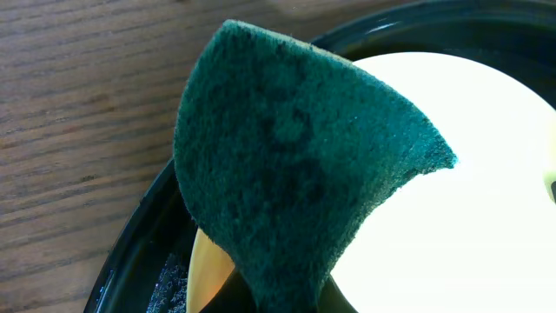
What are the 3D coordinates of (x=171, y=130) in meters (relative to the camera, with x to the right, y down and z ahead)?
(-0.048, -0.011, 0.123)

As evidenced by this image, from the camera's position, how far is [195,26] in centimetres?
12.7

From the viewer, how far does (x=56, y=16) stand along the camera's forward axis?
0.118 metres

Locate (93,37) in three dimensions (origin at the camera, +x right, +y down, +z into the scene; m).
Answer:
(-0.080, -0.051, 0.120)

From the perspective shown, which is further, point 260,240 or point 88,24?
point 88,24

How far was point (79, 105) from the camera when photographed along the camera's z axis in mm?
118

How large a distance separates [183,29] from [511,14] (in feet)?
0.489

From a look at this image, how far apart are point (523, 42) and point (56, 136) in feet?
0.711

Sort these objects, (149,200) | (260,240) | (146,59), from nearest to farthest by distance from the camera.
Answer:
(260,240), (149,200), (146,59)

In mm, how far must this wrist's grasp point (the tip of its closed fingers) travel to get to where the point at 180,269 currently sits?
42

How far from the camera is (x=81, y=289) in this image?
4.51 inches

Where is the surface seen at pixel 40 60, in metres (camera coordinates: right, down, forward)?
(-0.100, -0.040, 0.117)

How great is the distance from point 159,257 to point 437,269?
0.119 m

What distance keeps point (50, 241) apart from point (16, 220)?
1.5cm

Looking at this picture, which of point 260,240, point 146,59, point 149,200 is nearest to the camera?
point 260,240

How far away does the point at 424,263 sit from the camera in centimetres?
12.5

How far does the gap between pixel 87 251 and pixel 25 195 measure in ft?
0.110

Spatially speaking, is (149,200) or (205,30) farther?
(205,30)

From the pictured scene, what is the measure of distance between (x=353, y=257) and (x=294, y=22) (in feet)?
0.364

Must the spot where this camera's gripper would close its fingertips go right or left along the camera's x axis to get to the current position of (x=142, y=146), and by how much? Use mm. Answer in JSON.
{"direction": "left", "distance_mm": 58}

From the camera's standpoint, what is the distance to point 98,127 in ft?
0.390

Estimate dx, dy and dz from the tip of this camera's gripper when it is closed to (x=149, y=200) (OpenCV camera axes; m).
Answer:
(-0.046, -0.018, 0.005)

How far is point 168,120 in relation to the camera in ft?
0.404

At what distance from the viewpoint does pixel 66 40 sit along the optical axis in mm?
118

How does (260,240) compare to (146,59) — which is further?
(146,59)

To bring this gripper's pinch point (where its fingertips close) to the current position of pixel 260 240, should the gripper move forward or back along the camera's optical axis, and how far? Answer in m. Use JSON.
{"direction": "back", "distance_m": 0.030}

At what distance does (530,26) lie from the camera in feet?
0.432
